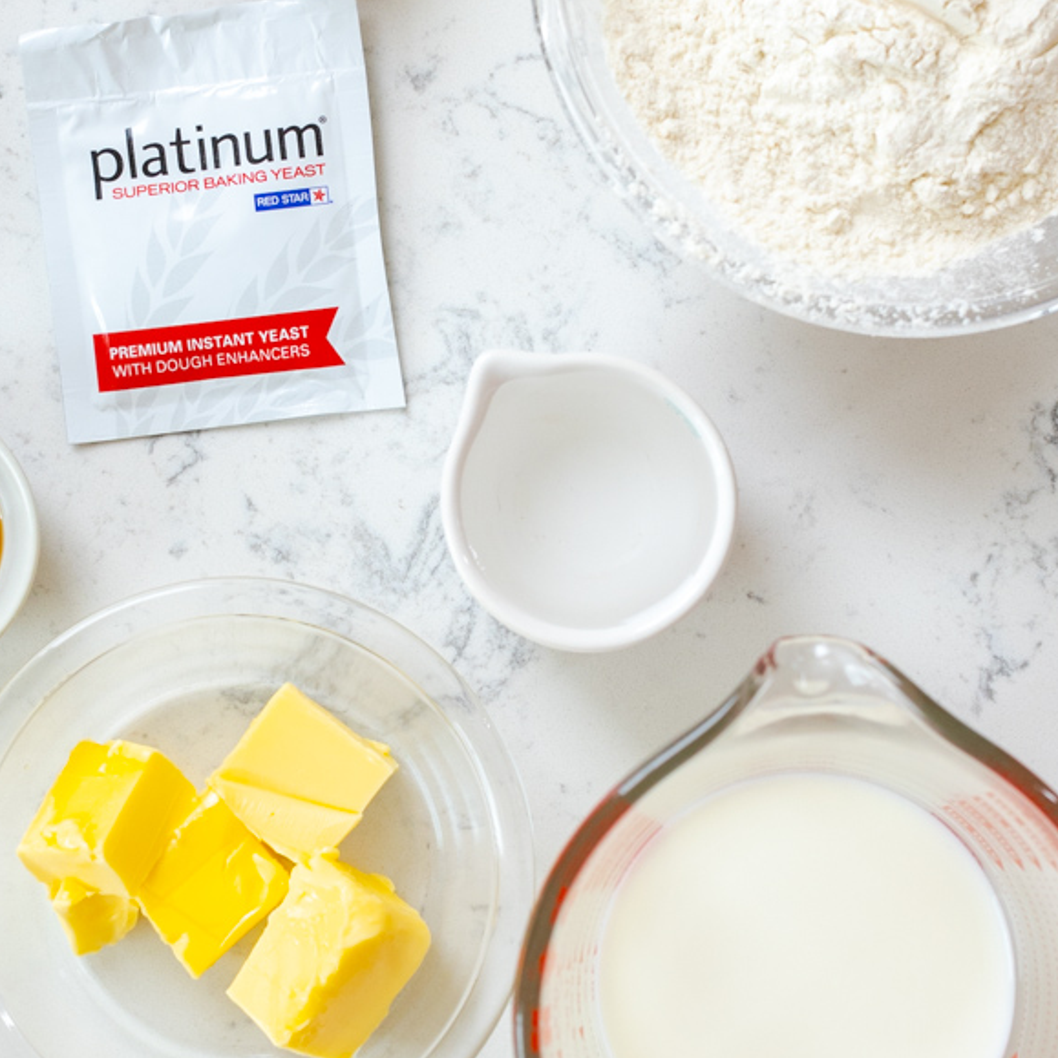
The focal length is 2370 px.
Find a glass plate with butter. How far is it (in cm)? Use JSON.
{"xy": [225, 779], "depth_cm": 46.6}
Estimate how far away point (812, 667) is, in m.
0.406
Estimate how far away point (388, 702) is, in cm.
48.1
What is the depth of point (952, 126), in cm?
42.6
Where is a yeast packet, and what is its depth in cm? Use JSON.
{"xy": [209, 218], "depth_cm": 47.5}
